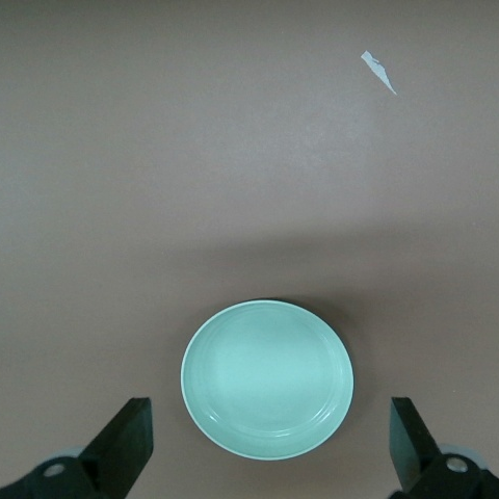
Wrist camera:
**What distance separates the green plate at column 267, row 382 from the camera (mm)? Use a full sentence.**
The range from the camera to the green plate at column 267, row 382 is 477 mm.

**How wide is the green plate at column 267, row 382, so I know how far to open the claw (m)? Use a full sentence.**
The physical width of the green plate at column 267, row 382 comes out to 0.195 m.

